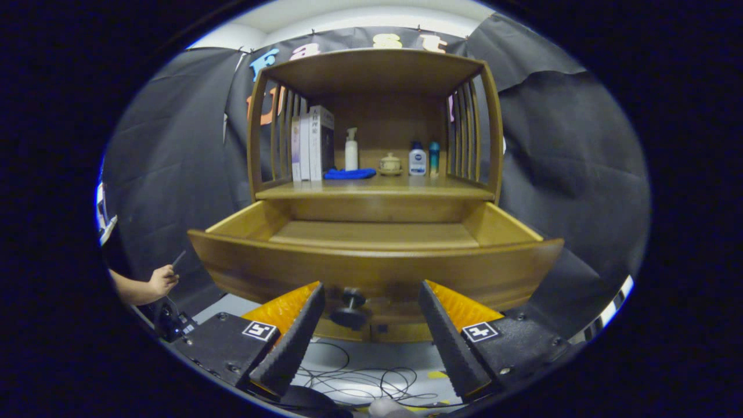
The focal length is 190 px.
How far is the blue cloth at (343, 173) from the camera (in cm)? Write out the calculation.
Actual size: about 16.1 cm
Opposite edges: (325, 174), (375, 173)
Apparent size = sqrt((375 - 325)^2 + (174 - 173)^2) = 50 px
Distance = focal length * actual size / apparent size = 190 * 16.1 / 50 = 61.2 cm
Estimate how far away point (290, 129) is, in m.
0.498
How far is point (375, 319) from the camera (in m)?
0.183
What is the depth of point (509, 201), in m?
0.787
